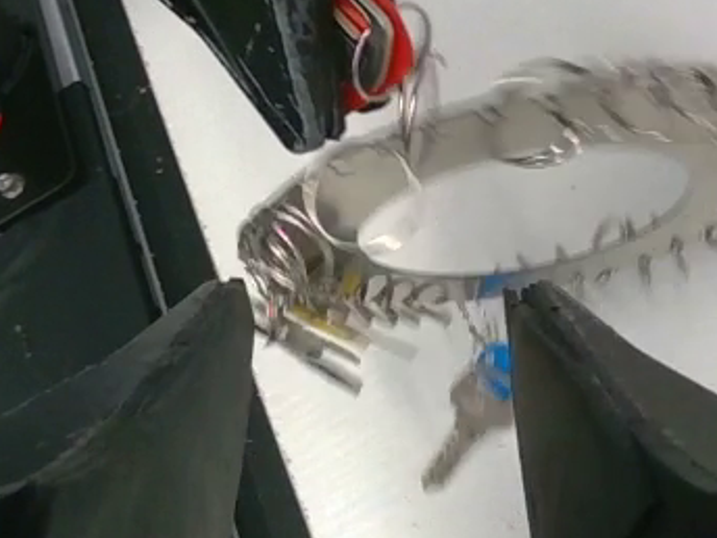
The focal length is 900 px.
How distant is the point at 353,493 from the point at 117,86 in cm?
25.1

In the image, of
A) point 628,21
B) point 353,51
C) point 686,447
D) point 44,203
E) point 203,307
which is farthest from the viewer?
point 44,203

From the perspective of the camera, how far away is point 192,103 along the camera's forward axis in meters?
0.445

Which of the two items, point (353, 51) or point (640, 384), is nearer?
point (640, 384)

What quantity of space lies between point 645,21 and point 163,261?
0.789 ft

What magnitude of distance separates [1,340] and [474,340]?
0.229 meters

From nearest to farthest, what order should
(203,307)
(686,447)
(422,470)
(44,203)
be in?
(686,447)
(203,307)
(422,470)
(44,203)

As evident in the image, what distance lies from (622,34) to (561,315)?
28.5cm

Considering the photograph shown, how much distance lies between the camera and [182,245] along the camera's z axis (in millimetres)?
423

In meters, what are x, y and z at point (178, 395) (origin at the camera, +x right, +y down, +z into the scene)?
(-0.019, 0.013, 0.099)

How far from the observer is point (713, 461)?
0.246ft

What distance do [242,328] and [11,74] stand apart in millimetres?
393

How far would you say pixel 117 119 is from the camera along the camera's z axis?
1.523ft

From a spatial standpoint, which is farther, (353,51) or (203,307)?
(353,51)

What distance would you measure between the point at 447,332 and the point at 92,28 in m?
0.279

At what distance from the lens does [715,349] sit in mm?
318

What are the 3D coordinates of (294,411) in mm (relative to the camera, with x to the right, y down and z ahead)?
(-25, 57, 369)

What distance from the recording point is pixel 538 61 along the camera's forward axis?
38.1 cm

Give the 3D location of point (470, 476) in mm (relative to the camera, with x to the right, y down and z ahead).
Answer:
(41, 75, 335)

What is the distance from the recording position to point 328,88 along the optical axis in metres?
0.154

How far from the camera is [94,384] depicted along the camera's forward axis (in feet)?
0.326

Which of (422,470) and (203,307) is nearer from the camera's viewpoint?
(203,307)

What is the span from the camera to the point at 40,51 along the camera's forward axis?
0.487 m
